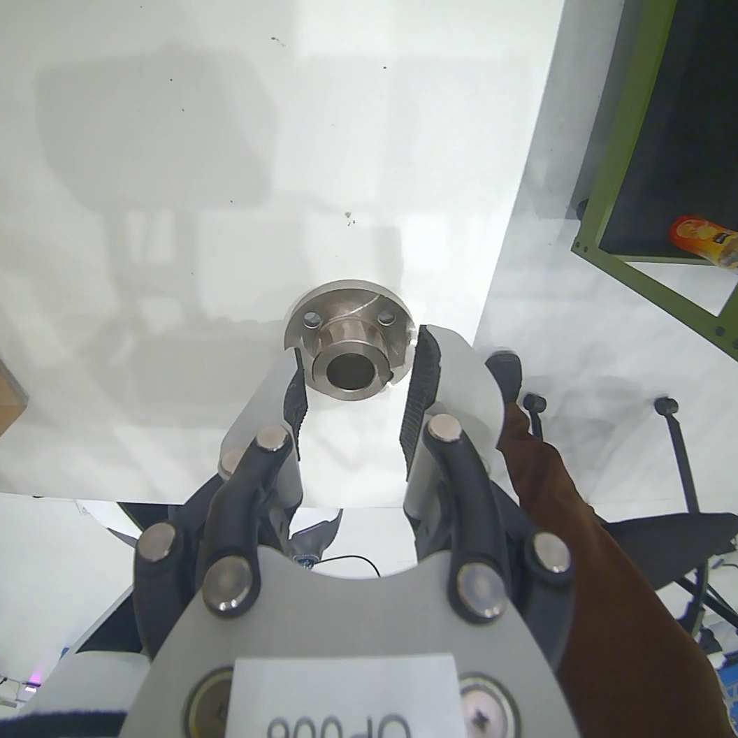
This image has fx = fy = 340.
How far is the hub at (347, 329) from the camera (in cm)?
13.1
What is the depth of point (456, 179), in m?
0.108
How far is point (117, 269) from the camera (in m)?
0.127
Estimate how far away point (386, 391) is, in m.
0.164
